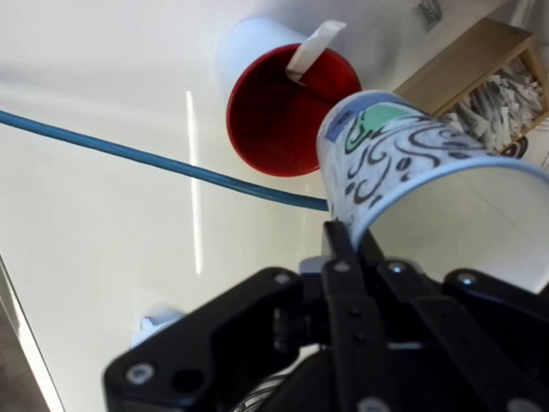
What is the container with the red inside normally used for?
Holding drinks
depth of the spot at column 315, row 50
about 23.2 cm
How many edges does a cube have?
Twelve edges
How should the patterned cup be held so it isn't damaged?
Grip it gently so that its thin wall doesn't get crushed or bent.
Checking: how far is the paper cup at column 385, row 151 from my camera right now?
about 16.5 cm
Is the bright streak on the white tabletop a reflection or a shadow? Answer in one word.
Reflection
